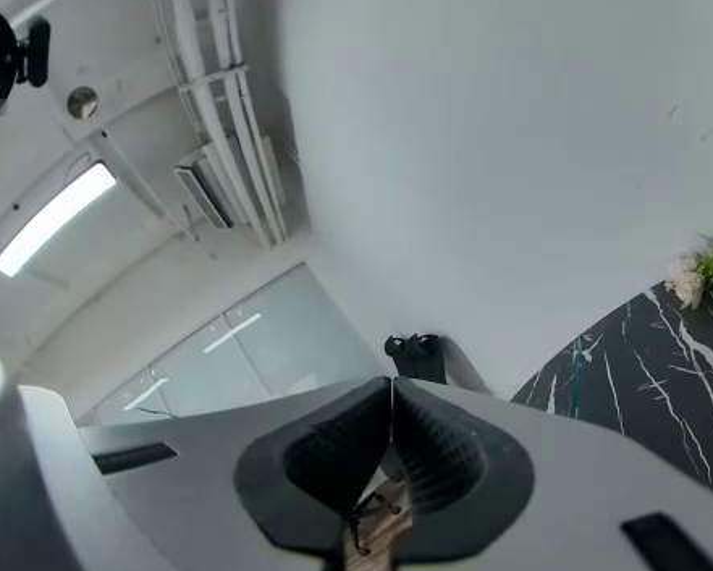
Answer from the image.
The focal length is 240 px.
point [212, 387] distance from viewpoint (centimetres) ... 244.2
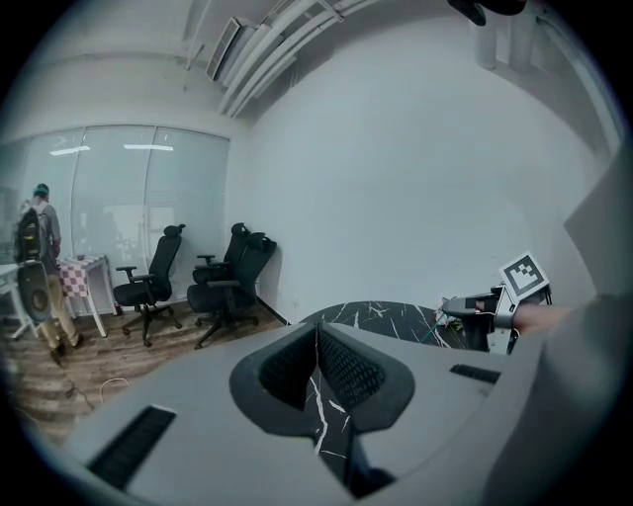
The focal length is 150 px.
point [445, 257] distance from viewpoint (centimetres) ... 55.6
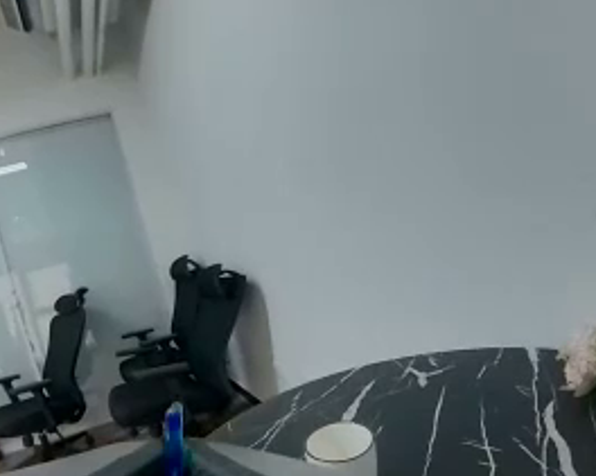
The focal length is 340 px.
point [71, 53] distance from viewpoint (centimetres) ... 204.8
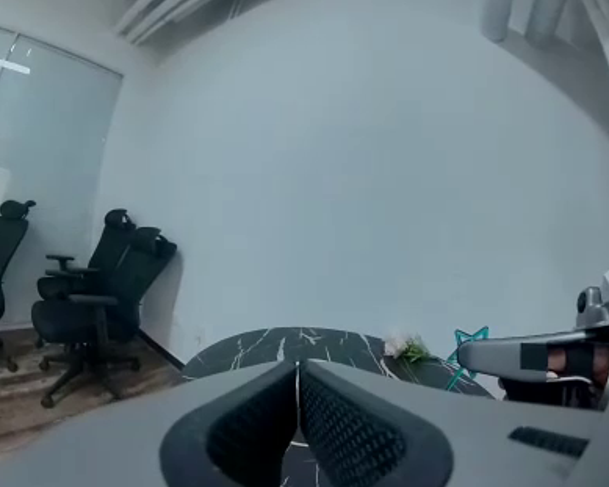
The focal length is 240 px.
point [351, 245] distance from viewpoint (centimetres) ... 95.3
